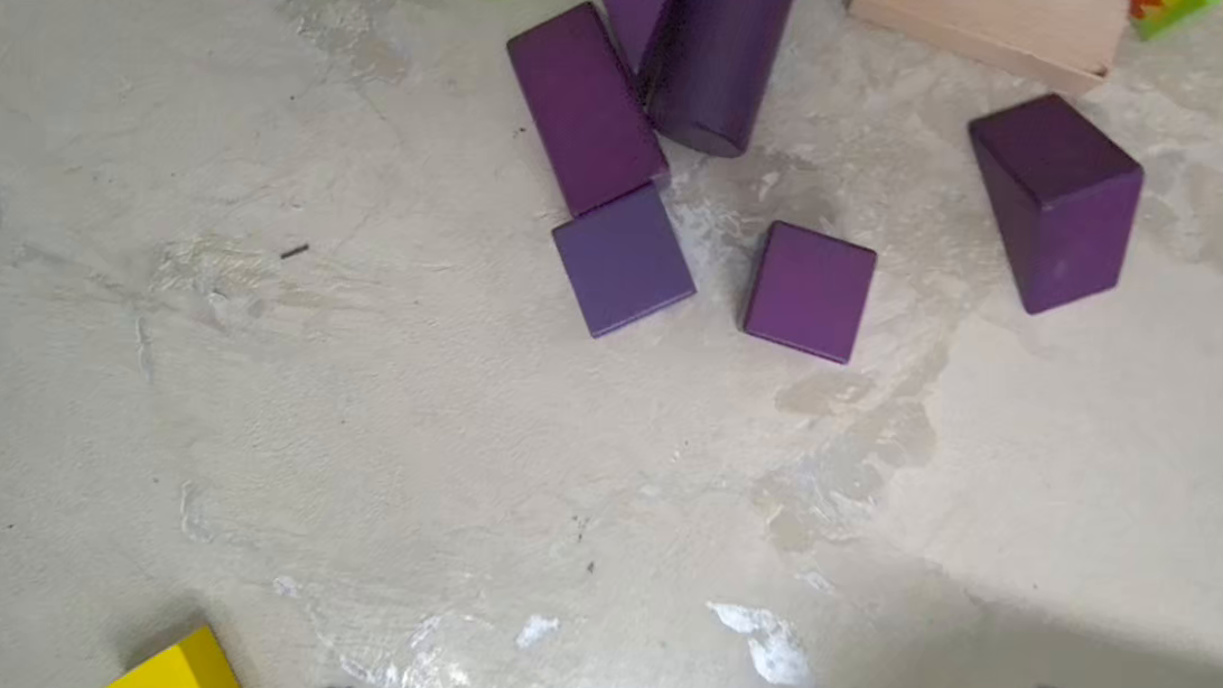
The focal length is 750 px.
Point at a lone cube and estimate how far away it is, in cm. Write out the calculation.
Pixel: (806, 293)
Edges: (791, 348), (826, 236)
Size in pixels = √((826 − 791)² + (348 − 236)²) = 117 px
Real size ≈ 2.9 cm
Depth = focal length × real size ÷ size in pixels = 750 × 2.9 ÷ 117 = 18.6 cm
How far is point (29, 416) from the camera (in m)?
0.227
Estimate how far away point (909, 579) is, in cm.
22.4
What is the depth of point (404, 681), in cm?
22.4
